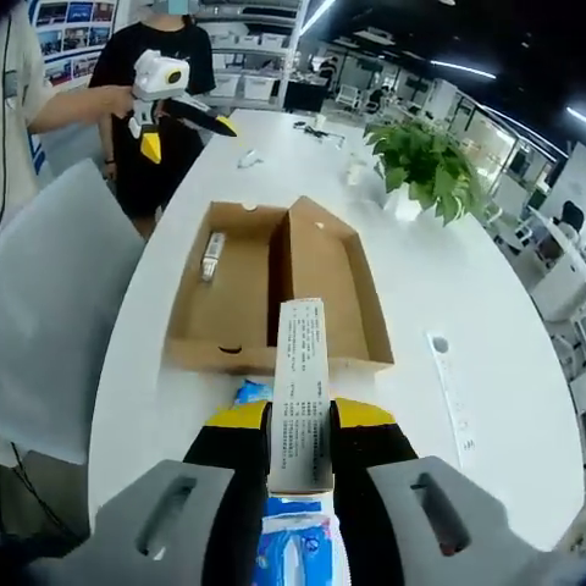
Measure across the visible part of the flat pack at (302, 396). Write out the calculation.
Actual span ≈ 2.7 cm
Edge pixels: (272, 396), (329, 396)
Apparent span = 329 - 272 = 57 px
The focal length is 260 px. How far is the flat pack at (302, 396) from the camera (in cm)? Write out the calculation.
Distance from the camera = focal length × actual span / apparent span = 260 × 2.7 / 57 = 12.3 cm
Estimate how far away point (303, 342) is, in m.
0.147
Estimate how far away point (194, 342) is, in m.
0.273
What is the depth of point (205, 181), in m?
0.666
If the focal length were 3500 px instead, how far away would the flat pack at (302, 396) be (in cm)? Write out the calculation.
Distance from the camera = focal length × actual span / apparent span = 3500 × 2.7 / 57 = 165.8 cm
